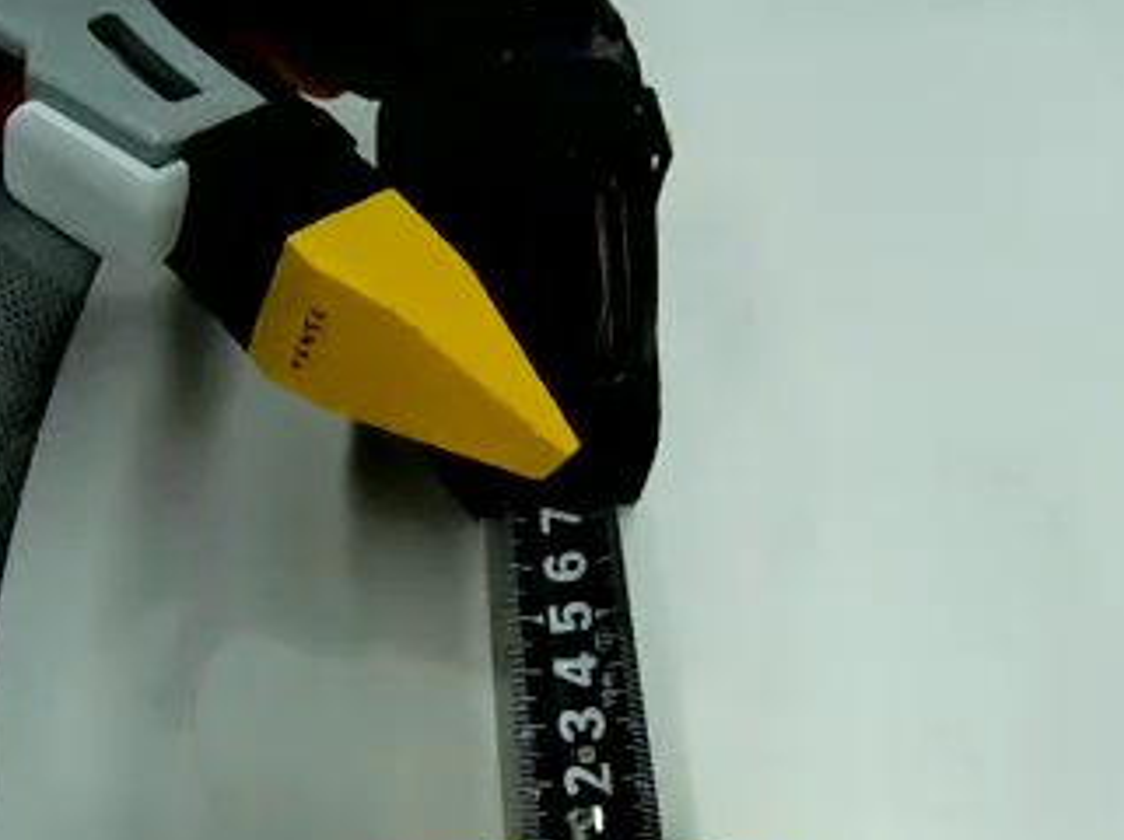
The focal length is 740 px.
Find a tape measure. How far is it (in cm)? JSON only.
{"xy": [586, 813], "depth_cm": 11.1}
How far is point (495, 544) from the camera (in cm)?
16.1
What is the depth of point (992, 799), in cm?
12.8
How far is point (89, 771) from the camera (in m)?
0.136
